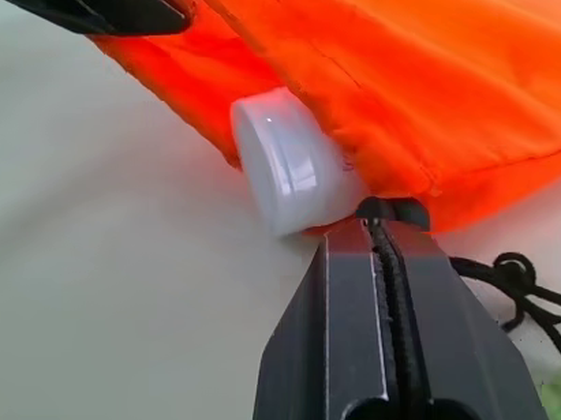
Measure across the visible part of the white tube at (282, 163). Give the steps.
True size ≈ 2.5 cm
Endpoints: (249, 177), (334, 142)
Apparent size = sqrt((334 - 249)^2 + (177 - 142)^2) = 92 px
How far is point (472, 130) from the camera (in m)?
0.148
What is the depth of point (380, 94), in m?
0.136
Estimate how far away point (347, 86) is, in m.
0.135
